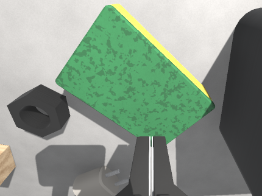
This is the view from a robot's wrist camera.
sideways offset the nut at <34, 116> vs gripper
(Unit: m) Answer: Left: 0.108 m
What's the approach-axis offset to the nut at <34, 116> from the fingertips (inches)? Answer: 1.7 in
